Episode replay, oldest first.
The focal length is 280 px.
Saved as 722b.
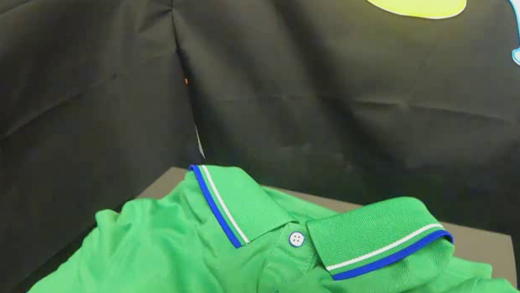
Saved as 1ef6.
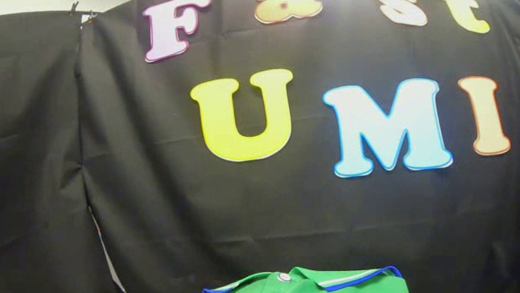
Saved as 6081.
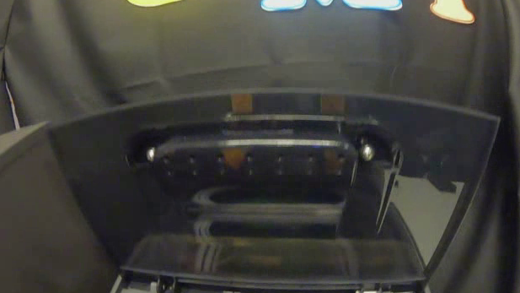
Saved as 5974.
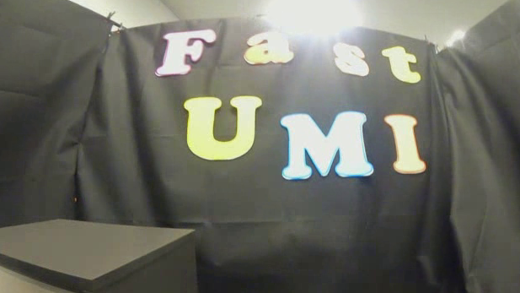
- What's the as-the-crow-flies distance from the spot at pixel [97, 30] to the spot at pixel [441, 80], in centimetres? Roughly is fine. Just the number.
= 181
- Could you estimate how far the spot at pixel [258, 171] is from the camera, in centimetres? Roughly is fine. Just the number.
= 108
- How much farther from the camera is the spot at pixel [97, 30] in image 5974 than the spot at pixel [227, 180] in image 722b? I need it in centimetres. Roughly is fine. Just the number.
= 97
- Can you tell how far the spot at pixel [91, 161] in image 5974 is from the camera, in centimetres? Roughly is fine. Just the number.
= 101
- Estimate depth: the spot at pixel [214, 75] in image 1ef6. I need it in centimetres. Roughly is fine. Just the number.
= 89
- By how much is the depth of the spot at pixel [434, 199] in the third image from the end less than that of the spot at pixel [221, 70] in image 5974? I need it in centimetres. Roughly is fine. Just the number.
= 55
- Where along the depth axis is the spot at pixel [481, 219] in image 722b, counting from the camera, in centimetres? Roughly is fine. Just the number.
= 60
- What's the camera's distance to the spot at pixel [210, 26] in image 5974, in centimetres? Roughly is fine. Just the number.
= 135
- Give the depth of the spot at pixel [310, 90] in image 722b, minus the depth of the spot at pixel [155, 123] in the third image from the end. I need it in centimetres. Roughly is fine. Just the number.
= -18
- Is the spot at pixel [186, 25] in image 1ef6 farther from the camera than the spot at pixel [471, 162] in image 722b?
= Yes
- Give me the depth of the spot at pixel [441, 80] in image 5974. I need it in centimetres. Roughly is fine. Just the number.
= 118
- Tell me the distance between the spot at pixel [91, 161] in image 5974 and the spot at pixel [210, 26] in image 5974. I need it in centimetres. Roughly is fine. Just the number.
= 96
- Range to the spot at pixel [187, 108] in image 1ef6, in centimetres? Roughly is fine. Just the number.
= 90
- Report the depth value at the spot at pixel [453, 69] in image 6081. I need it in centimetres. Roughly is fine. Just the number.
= 65
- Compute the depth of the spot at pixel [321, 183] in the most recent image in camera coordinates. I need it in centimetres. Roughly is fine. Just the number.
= 104
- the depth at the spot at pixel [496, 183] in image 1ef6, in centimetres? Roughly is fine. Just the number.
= 67
